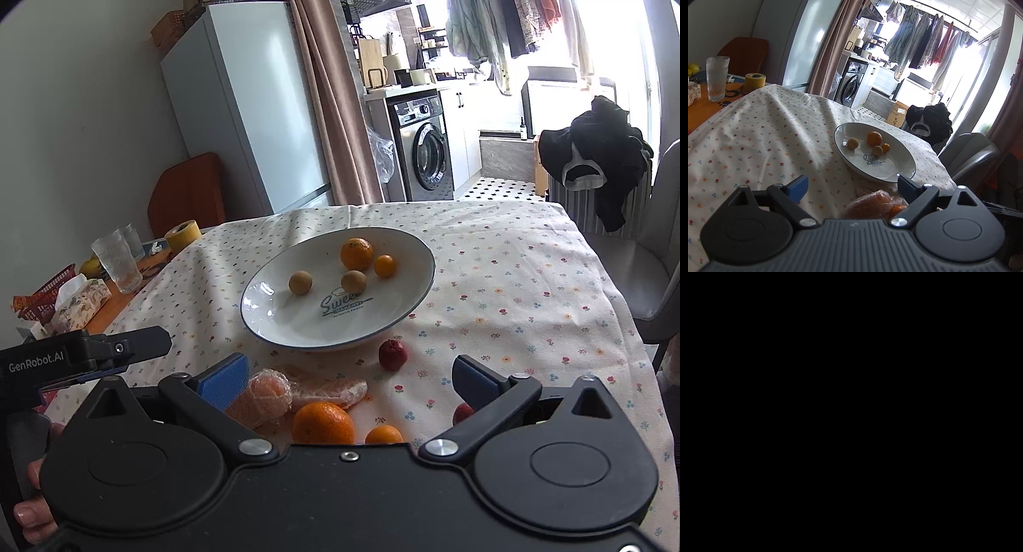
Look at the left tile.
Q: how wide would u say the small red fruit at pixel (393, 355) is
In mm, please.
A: 25
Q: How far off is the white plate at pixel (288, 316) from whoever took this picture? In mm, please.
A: 335
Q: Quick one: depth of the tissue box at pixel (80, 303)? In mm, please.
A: 457
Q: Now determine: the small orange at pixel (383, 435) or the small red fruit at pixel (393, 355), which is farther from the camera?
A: small red fruit
